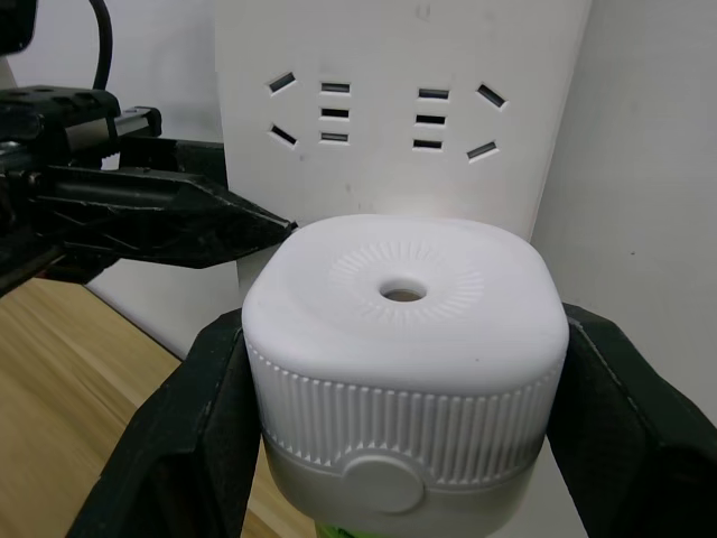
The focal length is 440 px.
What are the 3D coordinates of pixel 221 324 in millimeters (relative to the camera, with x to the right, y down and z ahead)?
(-26, 11, 84)

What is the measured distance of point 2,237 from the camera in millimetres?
120

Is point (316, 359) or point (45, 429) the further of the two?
point (45, 429)

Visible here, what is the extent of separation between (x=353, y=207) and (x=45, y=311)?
499 mm

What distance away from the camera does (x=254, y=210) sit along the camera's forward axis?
11.9 centimetres

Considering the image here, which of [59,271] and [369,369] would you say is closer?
[369,369]

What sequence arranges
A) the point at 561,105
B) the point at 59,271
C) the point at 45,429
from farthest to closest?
the point at 45,429 → the point at 59,271 → the point at 561,105

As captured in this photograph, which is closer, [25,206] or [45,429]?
[25,206]

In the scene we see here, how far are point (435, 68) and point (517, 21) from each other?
0.019m

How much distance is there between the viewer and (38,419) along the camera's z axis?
37.2 cm

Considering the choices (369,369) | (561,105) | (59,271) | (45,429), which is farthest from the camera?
(45,429)

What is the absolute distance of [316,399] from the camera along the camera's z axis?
66mm

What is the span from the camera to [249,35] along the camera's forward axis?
10.5 centimetres

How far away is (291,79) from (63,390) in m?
0.413

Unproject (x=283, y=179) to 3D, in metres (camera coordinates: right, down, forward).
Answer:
(-0.021, -0.024, 0.122)

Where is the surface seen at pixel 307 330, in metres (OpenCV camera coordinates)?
(-0.008, 0.010, 0.068)

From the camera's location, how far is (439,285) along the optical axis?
0.082m

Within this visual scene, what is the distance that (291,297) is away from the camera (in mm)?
75

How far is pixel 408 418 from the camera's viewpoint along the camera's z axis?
0.064 m

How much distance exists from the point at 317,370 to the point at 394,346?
1.2cm

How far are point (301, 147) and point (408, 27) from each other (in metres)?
0.039

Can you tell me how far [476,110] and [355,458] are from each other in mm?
81

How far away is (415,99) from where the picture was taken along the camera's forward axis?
10.5cm
